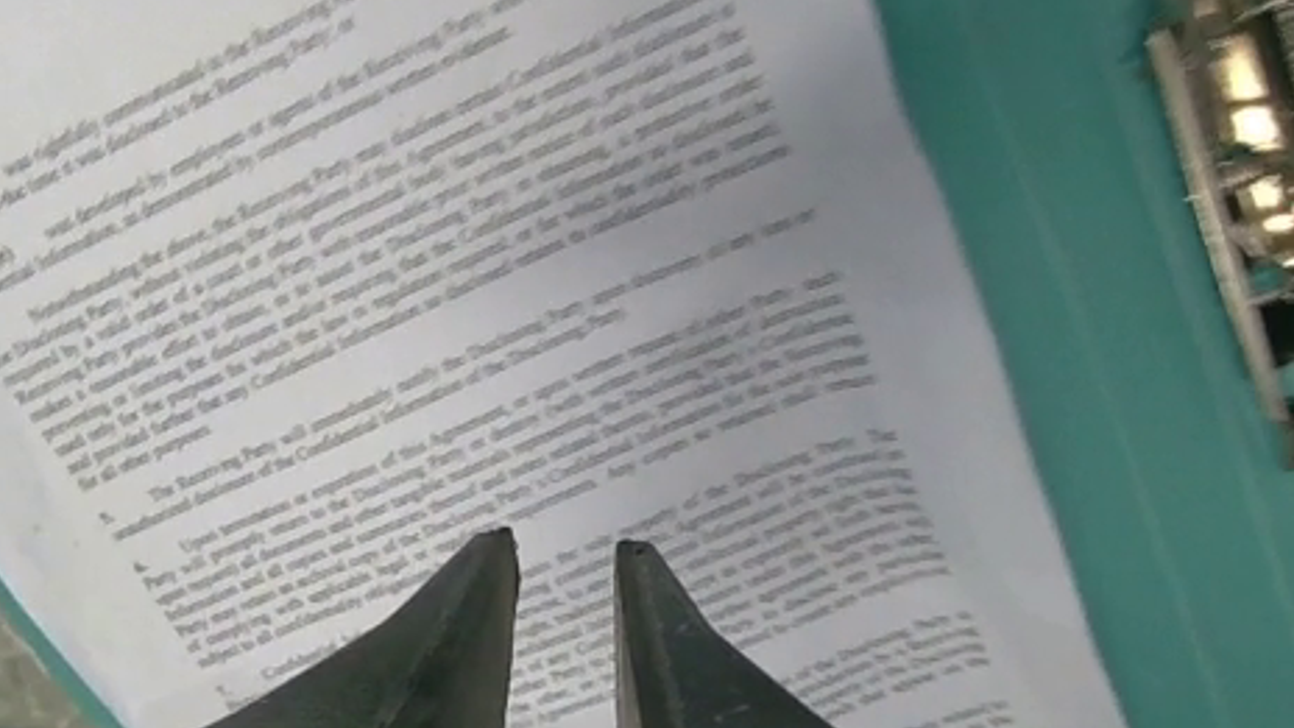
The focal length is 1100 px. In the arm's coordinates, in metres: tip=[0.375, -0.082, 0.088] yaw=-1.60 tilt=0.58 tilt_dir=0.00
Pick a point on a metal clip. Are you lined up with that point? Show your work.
Metal clip: at (1261, 54)
Going straight down, the gripper lands at: (585, 406)
Offset right in the image ≈ 0.120 m
Offset up in the image ≈ 0.069 m
Image right, in the arm's axes = (cos(yaw), sin(yaw)) = (cos(-1.60), sin(-1.60)) = (-0.029, -1.000)
Image up, in the arm's axes = (-sin(yaw), cos(yaw)) = (1.000, -0.029)
Move = offset right * image right + offset up * image up = 0.120 * (-0.029, -1.000) + 0.069 * (1.000, -0.029) = (0.066, -0.122) m
Goal = tip + move = (0.375, -0.082) + (0.066, -0.122) = (0.441, -0.204) m
Length of the move = sqrt(0.066^2 + (-0.122)^2) = 0.139 m
Lined up (within 0.02 m)? 0.139 >= 0.02, so no
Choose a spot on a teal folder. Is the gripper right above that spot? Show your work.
Teal folder: at (1287, 617)
Going straight down, the gripper lands at: (585, 406)
Offset right in the image ≈ 0.151 m
Offset up in the image ≈ -0.046 m
Image right, in the arm's axes = (cos(yaw), sin(yaw)) = (cos(-1.60), sin(-1.60)) = (-0.029, -1.000)
Image up, in the arm's axes = (-sin(yaw), cos(yaw)) = (1.000, -0.029)
Move = offset right * image right + offset up * image up = 0.151 * (-0.029, -1.000) + (-0.046) * (1.000, -0.029) = (-0.050, -0.150) m
Goal = tip + move = (0.375, -0.082) + (-0.050, -0.150) = (0.325, -0.232) m
Length of the move = sqrt((-0.050)^2 + (-0.150)^2) = 0.158 m
Lined up (within 0.02 m)? 0.158 >= 0.02, so no
